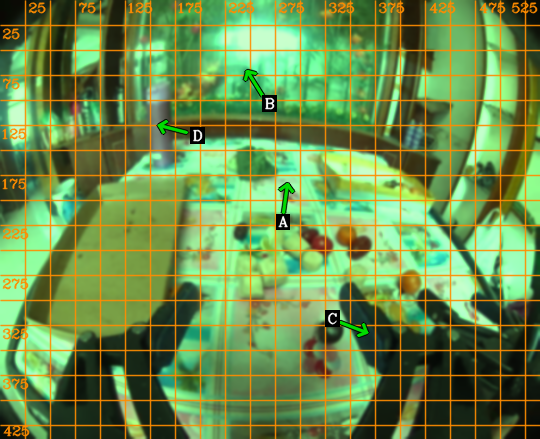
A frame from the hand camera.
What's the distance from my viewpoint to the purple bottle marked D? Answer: 409 mm.
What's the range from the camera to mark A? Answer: 442 mm.
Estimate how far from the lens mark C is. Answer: 69 mm.
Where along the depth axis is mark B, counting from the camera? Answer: 1054 mm.
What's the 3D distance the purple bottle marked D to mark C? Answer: 541 mm.
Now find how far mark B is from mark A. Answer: 1112 mm.
